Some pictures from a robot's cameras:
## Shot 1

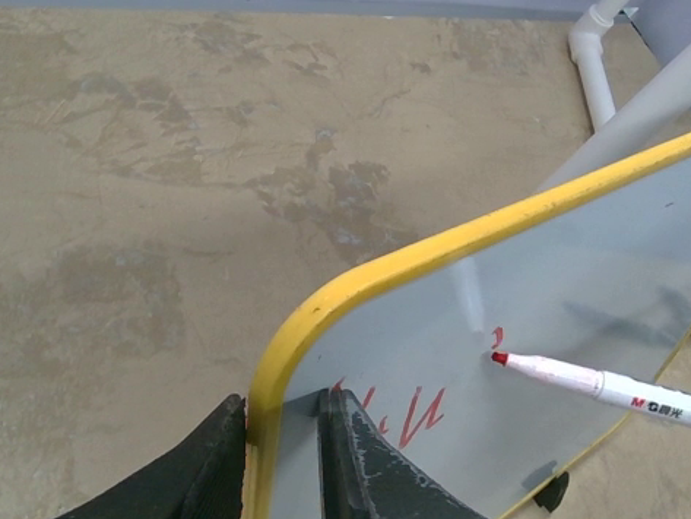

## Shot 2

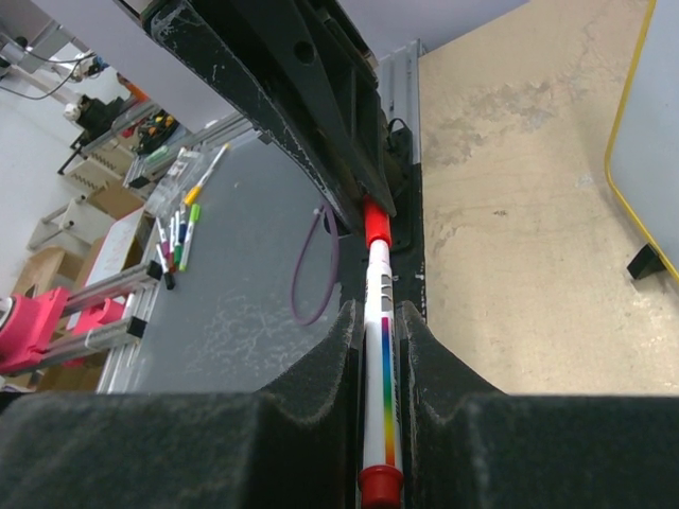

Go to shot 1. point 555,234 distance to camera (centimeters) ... 18.5
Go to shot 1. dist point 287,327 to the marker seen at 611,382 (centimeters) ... 13.1
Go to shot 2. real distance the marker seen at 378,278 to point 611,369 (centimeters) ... 27.4
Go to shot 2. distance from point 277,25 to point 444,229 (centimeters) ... 36.0
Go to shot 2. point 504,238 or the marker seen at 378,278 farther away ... point 504,238
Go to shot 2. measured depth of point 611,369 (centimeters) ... 34.2
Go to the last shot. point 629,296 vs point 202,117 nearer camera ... point 629,296
